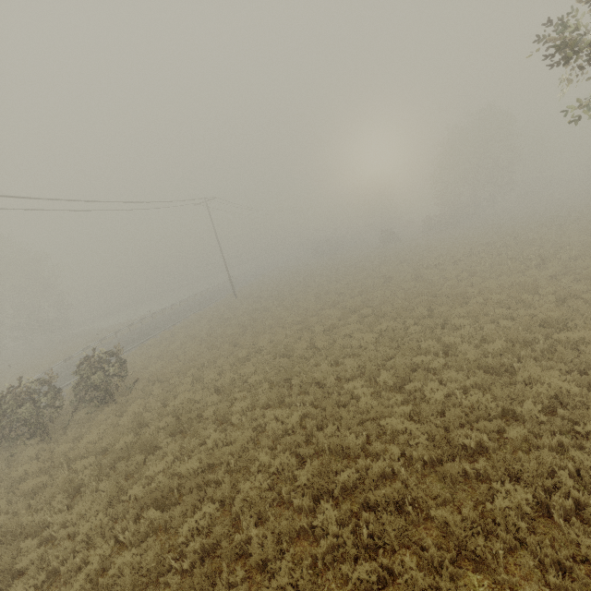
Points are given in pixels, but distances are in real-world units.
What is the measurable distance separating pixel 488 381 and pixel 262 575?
706 centimetres

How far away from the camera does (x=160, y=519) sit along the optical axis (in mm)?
6789

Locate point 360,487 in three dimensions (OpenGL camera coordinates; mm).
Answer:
(1402, -4126, -6363)

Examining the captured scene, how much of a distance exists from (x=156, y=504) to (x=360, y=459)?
5095mm

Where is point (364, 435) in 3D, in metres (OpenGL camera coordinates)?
(1.77, -3.60, -7.61)

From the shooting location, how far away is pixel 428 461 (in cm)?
645

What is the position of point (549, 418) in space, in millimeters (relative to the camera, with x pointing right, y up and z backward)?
(5916, -2867, -6871)

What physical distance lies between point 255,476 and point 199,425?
3365 millimetres

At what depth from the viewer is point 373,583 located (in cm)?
474

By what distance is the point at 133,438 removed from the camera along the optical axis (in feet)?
35.9

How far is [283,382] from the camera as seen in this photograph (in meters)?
11.7

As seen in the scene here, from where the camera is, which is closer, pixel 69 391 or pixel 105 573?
pixel 105 573

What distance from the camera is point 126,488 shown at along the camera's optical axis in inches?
315

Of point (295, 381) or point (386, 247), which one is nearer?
point (295, 381)

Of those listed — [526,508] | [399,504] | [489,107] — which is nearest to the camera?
[526,508]

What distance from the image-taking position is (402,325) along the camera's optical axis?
44.3 feet

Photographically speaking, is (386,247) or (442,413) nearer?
(442,413)

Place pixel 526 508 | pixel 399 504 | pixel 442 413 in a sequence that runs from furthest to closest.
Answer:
pixel 442 413 > pixel 399 504 > pixel 526 508

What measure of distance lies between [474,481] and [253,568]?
4.53m

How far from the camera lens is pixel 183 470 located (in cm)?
789
